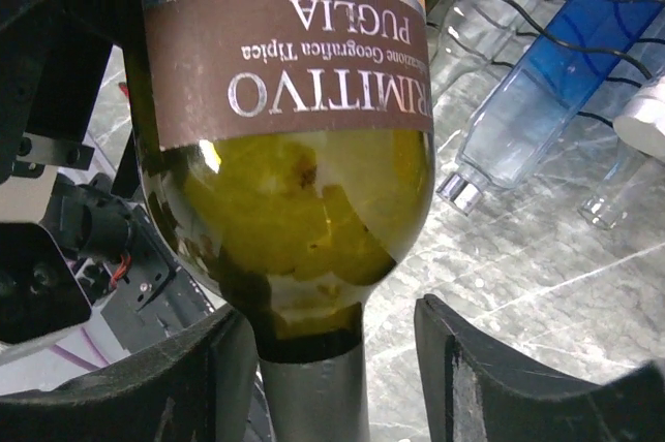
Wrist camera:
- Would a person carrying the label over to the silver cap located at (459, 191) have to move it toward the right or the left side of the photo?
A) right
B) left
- A
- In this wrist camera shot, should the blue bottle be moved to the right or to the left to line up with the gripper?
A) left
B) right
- A
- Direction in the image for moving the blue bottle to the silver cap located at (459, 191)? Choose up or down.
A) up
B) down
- B
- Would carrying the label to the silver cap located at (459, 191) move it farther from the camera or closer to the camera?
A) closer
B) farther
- B
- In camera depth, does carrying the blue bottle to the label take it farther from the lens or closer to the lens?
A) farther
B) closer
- B
